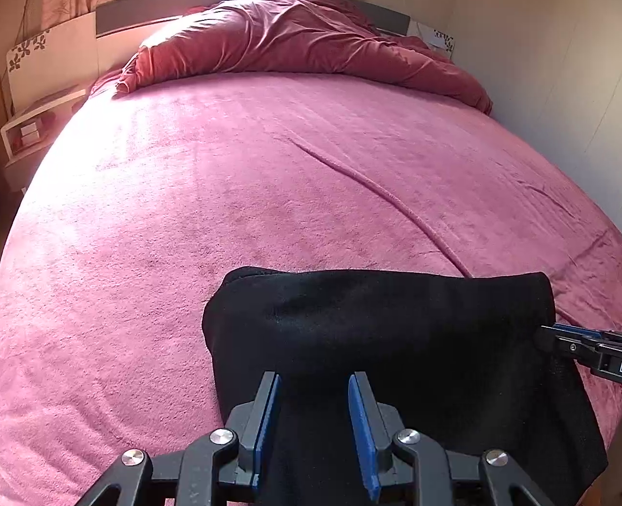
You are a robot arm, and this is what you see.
Which one is closer up, the spot at pixel column 356, row 169 or the spot at pixel column 279, row 366?
A: the spot at pixel column 356, row 169 B: the spot at pixel column 279, row 366
Answer: B
Guess how far the spot at pixel column 419, row 267 is from the lens.
A: 7.2 inches B: 11.4 inches
Answer: B
Q: distance between the spot at pixel column 508, row 80 and the spot at pixel column 100, row 358?
A: 92.7 inches B: 51.4 inches
Answer: A
If I'm looking through this camera, how far away is the spot at pixel column 100, row 358?
A: 12.3 inches B: 21.0 inches C: 7.2 inches D: 4.2 inches
Answer: C
I need the actual distance from the spot at pixel column 348, row 195 to the spot at pixel column 419, row 267, not the on-screen one.
A: 10.9 inches B: 5.0 inches C: 2.3 inches D: 1.1 inches
Answer: B
